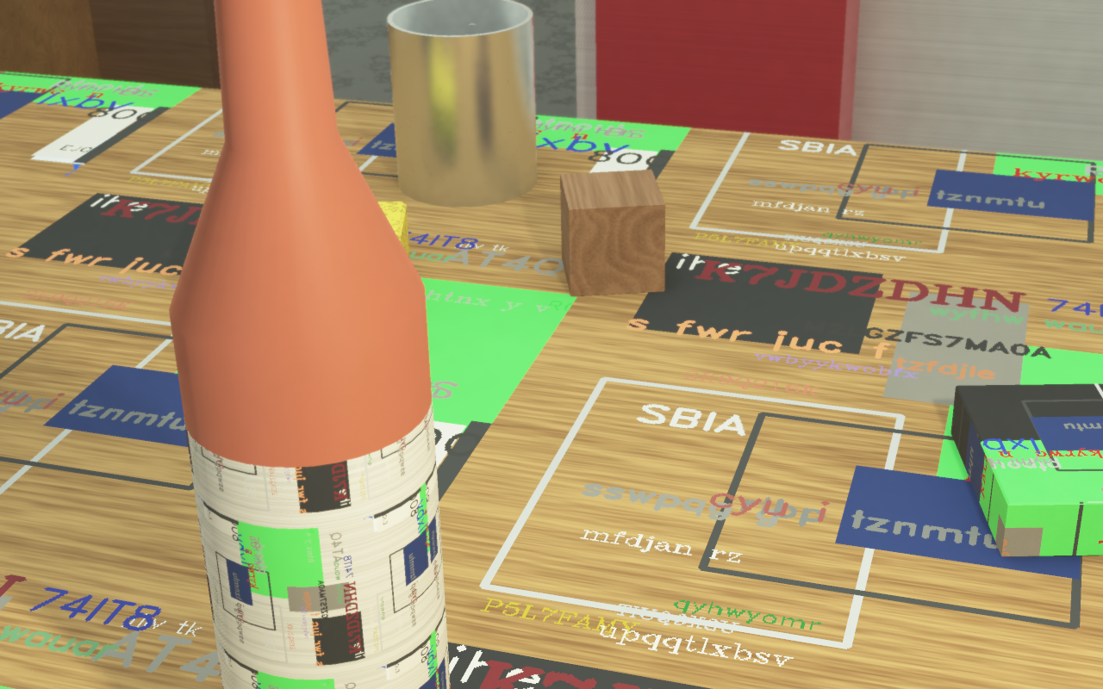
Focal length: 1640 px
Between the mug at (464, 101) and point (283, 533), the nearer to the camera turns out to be point (283, 533).
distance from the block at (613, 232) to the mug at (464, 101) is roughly 16.3 centimeters
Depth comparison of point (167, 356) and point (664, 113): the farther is point (664, 113).
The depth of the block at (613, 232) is 90.2 centimeters.
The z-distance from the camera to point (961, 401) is 75.1 centimeters.
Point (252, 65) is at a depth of 44.2 centimeters.
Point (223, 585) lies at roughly 50.5 centimeters from the camera.
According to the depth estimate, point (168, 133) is 117.4 centimeters from the camera.
